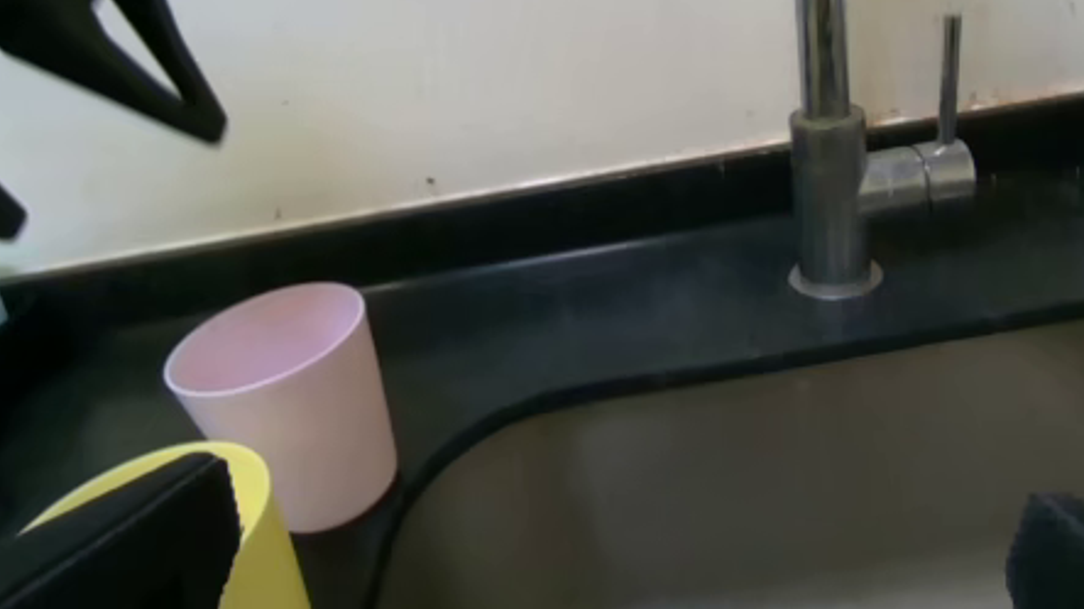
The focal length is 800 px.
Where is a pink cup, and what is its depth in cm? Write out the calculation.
Pixel: (275, 350)
Opposite edges: (239, 304), (377, 497)
Span in pixels = sqrt((377 - 239)**2 + (497 - 304)**2) = 237 px
True span ~ 10.1 cm
Distance = focal length * true span / span in pixels = 800 * 10.1 / 237 = 34.1 cm
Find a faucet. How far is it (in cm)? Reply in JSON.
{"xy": [852, 187], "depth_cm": 40.9}
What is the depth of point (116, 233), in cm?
50.1
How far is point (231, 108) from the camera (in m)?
0.474
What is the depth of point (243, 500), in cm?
22.8
